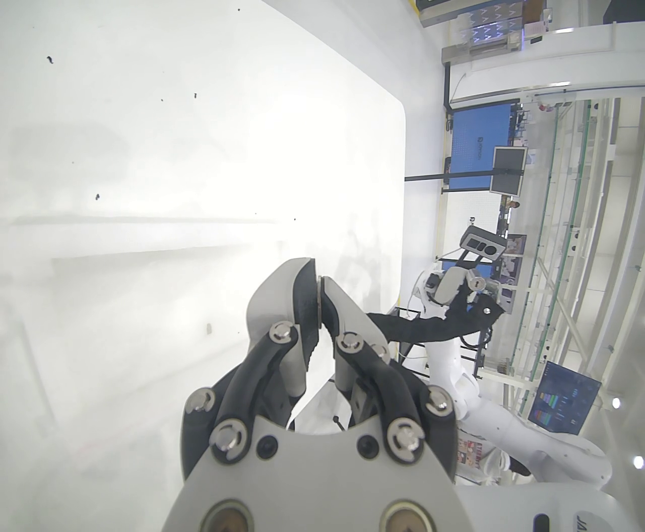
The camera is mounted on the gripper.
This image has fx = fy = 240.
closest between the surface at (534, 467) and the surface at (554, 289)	surface at (534, 467)
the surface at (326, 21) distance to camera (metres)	1.45
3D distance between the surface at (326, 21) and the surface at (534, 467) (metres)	2.32
